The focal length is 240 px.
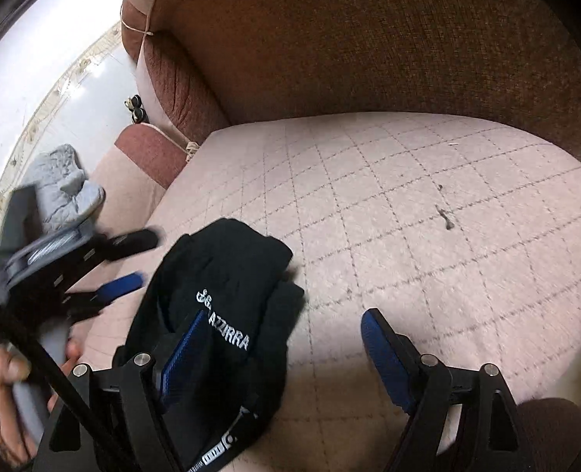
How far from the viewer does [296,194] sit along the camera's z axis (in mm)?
217

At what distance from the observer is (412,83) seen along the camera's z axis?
0.19m

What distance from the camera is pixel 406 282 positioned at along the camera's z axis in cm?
11.6

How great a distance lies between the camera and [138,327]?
191 mm

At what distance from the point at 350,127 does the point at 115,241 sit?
0.25 metres

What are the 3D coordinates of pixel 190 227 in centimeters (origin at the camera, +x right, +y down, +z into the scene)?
(-14.3, -1.4, 32.3)

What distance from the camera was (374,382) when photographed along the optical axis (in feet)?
0.32

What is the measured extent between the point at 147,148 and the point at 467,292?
66.6cm

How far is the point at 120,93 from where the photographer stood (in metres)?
0.57

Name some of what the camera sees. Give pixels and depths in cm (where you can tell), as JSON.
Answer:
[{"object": "pink quilted sofa seat", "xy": [423, 212], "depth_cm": 13.2}, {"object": "folded black pants", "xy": [225, 289], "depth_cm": 14.8}, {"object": "grey quilted cushion", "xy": [63, 181]}, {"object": "brown sofa armrest", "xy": [365, 45]}]

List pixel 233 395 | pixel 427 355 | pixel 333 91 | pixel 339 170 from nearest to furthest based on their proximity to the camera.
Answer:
pixel 427 355 → pixel 233 395 → pixel 339 170 → pixel 333 91

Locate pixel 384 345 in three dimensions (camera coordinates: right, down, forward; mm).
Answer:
(38, 43, 82)

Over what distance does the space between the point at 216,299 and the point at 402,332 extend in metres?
0.11

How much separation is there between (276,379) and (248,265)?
7.3 centimetres

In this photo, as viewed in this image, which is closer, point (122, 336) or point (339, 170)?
point (339, 170)

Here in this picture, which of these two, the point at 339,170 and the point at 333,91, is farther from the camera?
the point at 333,91

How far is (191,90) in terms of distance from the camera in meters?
0.49

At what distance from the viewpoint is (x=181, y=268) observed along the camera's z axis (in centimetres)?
17.8
